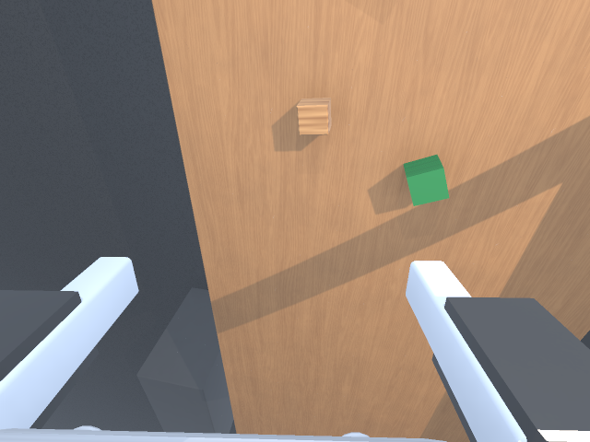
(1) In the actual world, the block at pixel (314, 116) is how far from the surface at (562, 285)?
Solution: 40.8 cm
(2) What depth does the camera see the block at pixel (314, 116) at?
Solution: 32.6 cm
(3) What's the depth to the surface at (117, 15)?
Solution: 107.8 cm
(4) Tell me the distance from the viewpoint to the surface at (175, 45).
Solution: 34.7 cm
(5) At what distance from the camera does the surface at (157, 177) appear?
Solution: 142.8 cm
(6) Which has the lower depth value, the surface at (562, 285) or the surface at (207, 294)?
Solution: the surface at (562, 285)
